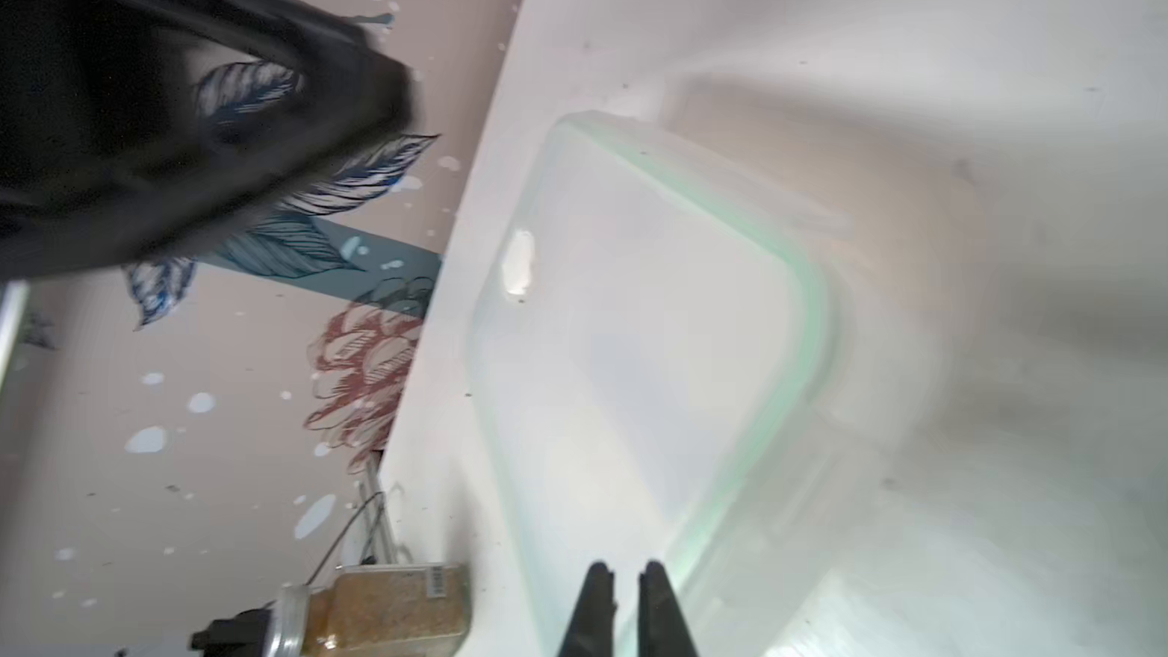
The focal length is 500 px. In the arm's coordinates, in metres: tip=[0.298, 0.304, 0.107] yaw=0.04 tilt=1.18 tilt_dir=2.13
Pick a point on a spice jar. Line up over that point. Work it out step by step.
Spice jar: at (389, 620)
Going straight down, the gripper lands at: (880, 584)
Offset right in the picture ≈ -0.309 m
Offset up in the picture ≈ -0.025 m
Picture right, in the arm's axes = (cos(yaw), sin(yaw)) = (cos(0.04), sin(0.04)) = (0.999, 0.040)
Picture up, in the arm's axes = (-sin(yaw), cos(yaw)) = (-0.040, 0.999)
Move = offset right × picture right + offset up × picture up = -0.309 × (0.999, 0.040) + (-0.025) × (-0.040, 0.999) = (-0.308, -0.037) m
Goal = tip + move = (0.298, 0.304) + (-0.308, -0.037) = (-0.010, 0.267) m
Distance to move = √((-0.308)² + (-0.037)²) = 0.310 m
Lined up already (within 0.02 m)? 0.310 ≥ 0.02, so no
